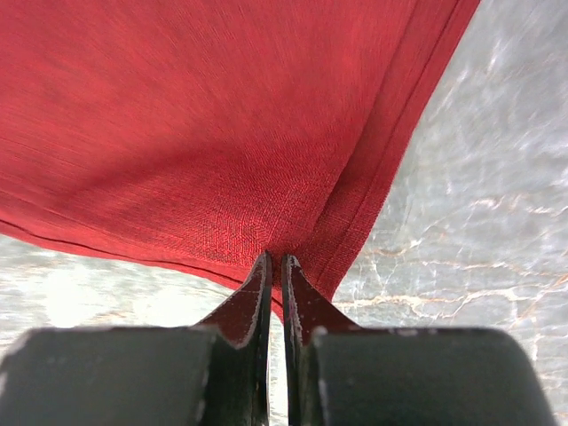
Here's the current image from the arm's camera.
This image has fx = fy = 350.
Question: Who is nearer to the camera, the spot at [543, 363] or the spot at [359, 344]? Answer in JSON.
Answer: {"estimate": "spot at [359, 344]"}

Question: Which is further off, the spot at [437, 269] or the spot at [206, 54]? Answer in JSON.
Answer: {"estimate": "spot at [437, 269]"}

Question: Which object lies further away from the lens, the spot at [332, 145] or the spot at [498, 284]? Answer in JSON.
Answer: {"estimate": "spot at [498, 284]"}

